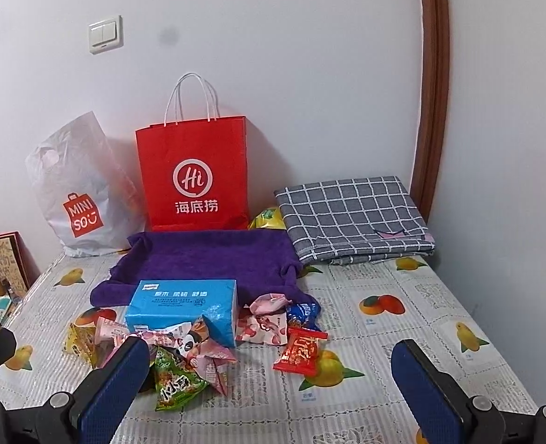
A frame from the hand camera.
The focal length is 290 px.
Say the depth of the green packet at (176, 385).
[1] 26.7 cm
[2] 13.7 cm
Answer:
[1] 26.7 cm
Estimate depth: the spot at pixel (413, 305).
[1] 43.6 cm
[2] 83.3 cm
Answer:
[1] 43.6 cm
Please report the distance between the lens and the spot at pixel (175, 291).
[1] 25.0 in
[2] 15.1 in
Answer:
[2] 15.1 in
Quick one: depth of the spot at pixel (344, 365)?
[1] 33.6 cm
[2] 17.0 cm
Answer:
[1] 33.6 cm
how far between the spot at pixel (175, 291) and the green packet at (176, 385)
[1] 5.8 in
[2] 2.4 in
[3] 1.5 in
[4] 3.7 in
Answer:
[1] 5.8 in
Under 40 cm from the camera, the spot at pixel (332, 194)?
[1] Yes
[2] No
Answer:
[2] No
